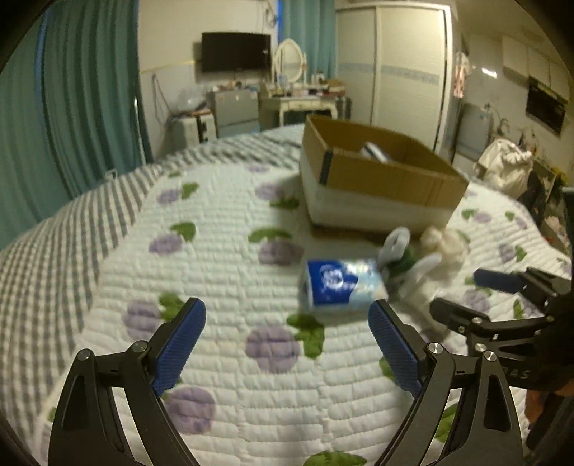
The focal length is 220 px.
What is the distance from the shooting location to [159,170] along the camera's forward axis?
1.243ft

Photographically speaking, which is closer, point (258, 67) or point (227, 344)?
point (227, 344)

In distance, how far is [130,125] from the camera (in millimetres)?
1375

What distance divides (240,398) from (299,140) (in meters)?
0.55

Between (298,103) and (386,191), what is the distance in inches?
78.14

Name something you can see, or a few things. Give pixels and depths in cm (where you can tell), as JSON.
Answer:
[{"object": "grey checked sheet", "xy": [54, 251]}, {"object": "oval mirror", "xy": [290, 66]}, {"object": "range hood", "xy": [545, 108]}, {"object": "bed", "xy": [222, 229], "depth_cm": 26.2}, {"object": "sliding-door wardrobe", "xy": [391, 68], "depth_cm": 159.2}, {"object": "wall-mounted TV", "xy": [236, 52]}]

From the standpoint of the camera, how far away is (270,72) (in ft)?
5.80

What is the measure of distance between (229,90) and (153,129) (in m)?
0.73

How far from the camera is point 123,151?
1.45m

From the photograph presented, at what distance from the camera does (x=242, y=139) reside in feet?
1.69

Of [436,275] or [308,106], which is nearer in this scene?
[436,275]

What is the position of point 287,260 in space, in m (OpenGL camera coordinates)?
(0.003, -0.021, -0.235)

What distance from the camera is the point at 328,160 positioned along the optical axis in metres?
0.20

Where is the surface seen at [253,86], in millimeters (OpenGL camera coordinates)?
(-299, 1519, -1777)

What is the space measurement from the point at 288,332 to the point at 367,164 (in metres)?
0.17

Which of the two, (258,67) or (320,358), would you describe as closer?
(320,358)

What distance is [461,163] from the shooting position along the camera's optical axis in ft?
7.35

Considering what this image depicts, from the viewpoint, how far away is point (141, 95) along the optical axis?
4.116ft
